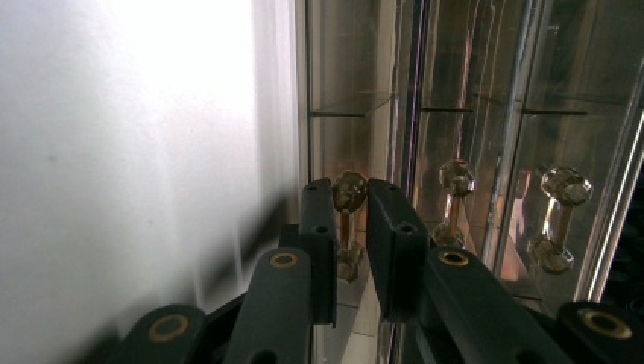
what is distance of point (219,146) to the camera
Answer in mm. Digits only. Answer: 68
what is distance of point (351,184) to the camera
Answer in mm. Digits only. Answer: 96
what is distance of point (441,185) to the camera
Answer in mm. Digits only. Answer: 106
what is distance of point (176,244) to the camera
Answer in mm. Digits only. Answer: 58
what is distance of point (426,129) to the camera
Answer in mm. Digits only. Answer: 101
